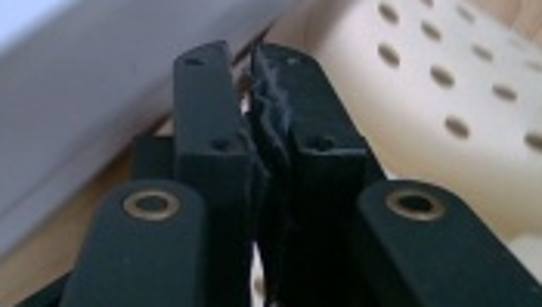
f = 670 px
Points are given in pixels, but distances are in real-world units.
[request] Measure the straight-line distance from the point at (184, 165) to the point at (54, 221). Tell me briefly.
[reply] I get 19.2cm.
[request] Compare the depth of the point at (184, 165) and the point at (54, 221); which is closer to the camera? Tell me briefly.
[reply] the point at (184, 165)
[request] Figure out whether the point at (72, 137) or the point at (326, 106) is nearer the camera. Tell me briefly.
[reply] The point at (326, 106) is nearer.
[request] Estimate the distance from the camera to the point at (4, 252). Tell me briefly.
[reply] About 23.5cm from the camera.
